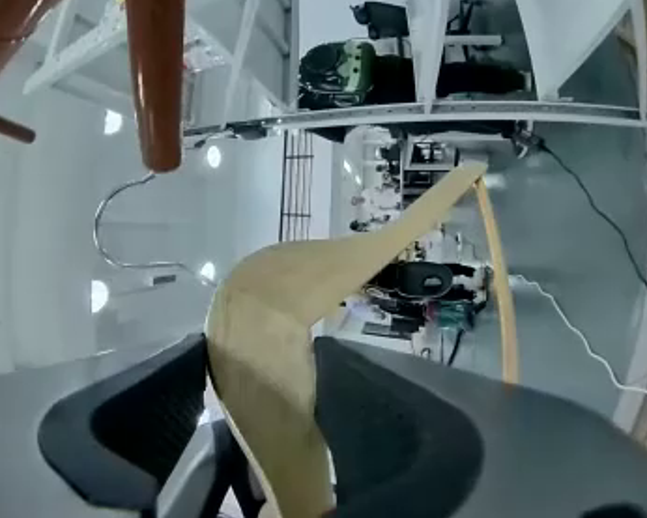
est. distance the surface at (75,32) to the surface at (462,129) (metres): 1.741
real distance the surface at (490,107) to the surface at (75,25) (metres): 1.158
camera-to-surface at (393,345) distance (metres): 5.501
